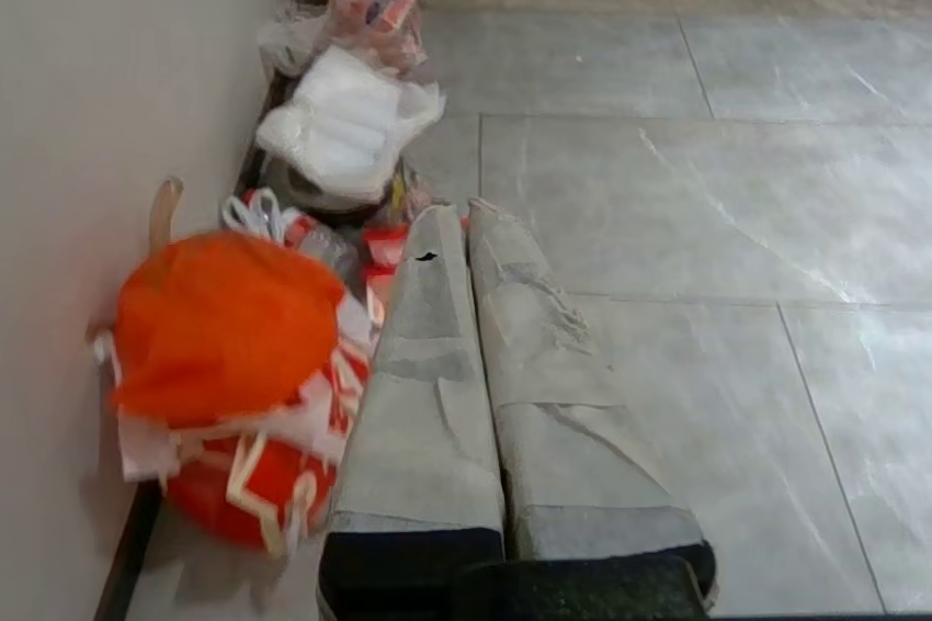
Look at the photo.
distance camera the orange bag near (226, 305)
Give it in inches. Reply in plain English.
In camera coordinates, the orange bag near (226, 305) has a depth of 23.5 inches.
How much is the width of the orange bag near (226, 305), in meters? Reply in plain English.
Side to side, the width of the orange bag near (226, 305) is about 0.190 meters.
